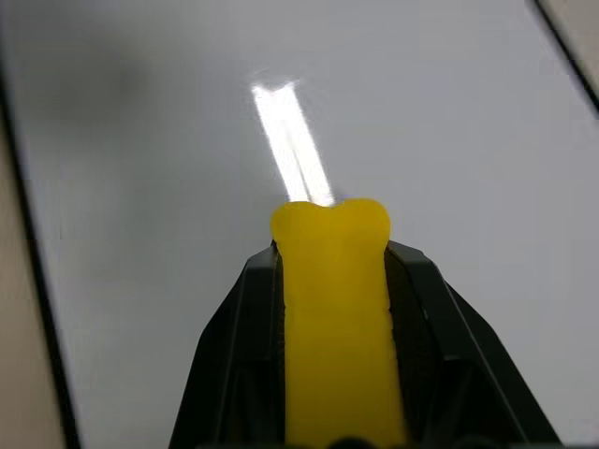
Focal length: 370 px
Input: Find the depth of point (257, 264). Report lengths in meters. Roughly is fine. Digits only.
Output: 0.08
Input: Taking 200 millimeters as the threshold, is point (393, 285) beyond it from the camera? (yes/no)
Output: No
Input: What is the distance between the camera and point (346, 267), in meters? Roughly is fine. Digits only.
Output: 0.09
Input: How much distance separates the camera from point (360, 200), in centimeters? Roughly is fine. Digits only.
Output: 10
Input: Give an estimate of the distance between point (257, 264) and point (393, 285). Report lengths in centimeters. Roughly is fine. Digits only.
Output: 3
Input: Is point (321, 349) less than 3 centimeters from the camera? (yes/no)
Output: No
